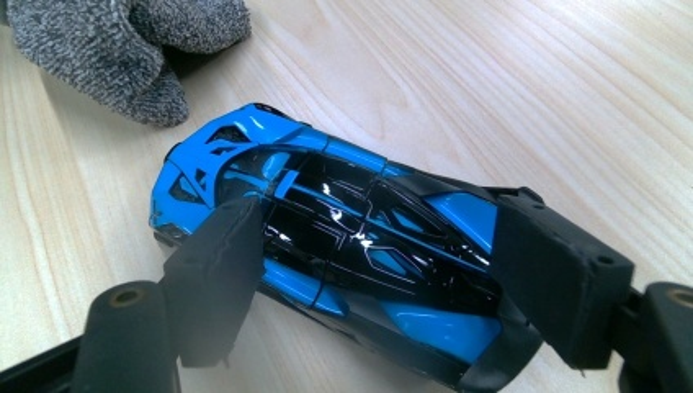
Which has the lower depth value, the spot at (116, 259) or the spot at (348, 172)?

spot at (348, 172)

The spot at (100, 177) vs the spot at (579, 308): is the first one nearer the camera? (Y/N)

N

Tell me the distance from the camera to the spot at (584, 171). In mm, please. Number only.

160

